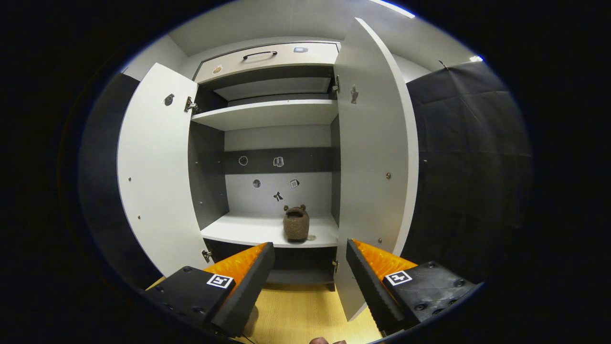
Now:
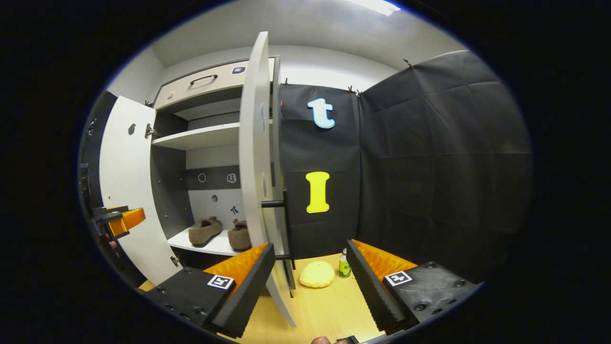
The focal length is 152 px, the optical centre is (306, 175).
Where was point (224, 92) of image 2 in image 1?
[284, 69]
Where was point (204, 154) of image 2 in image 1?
[245, 135]
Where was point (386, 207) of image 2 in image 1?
[421, 200]
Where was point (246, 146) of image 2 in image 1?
[410, 112]
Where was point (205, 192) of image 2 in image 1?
[246, 176]
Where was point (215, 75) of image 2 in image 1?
[274, 52]
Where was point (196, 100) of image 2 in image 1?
[248, 75]
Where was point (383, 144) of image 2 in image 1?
[421, 138]
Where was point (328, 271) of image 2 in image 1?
hidden
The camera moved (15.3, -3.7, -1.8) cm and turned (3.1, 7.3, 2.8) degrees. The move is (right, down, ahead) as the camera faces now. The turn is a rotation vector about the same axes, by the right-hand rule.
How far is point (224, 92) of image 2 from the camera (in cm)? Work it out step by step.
In image 1: (284, 69)
Lens distortion: too large to triangulate
Depth by eye ≈ 40.9 cm
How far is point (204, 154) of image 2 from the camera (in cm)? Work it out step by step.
In image 1: (245, 135)
Lens distortion: too large to triangulate
Depth by eye ≈ 64.5 cm
